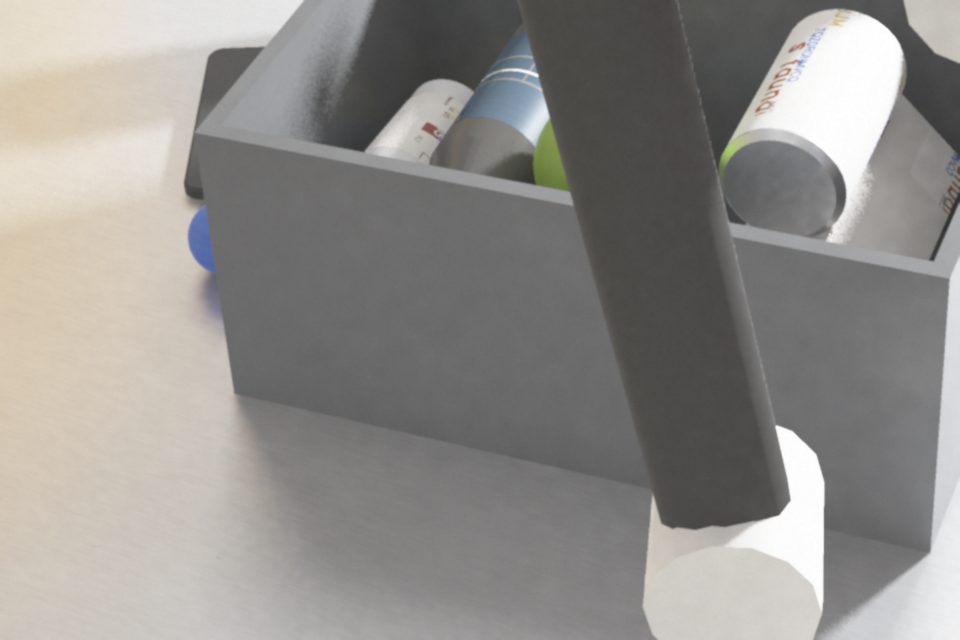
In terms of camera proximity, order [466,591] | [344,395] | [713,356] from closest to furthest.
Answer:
[713,356], [466,591], [344,395]

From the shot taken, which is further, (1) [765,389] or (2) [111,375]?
(2) [111,375]

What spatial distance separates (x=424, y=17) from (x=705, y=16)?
17.4 cm

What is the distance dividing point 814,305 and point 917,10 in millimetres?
272

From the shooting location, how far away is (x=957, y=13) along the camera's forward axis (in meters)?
0.952

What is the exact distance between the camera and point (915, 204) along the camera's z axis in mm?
1350

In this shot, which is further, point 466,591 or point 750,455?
point 466,591

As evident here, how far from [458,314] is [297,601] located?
0.162 metres

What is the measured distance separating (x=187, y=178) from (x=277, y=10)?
19.9 cm

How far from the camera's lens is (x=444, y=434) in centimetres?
135.1

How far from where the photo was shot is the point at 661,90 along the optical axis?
91.7cm

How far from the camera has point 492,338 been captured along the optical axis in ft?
4.251

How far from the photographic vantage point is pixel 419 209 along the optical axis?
1.262 meters

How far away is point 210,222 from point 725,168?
26.2 centimetres

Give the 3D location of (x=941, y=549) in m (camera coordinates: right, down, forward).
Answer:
(0.225, 0.112, 1.272)

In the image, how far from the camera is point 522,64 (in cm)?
137.7

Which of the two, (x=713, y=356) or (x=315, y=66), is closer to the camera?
(x=713, y=356)

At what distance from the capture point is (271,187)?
129.1 cm

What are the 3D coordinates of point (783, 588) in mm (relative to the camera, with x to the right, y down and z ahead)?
(121, 107, 1038)

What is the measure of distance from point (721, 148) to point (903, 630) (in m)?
0.361

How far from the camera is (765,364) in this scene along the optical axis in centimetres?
123.7

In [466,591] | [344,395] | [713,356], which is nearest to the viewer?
[713,356]

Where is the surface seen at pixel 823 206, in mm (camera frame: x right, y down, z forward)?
(169, -56, 1284)
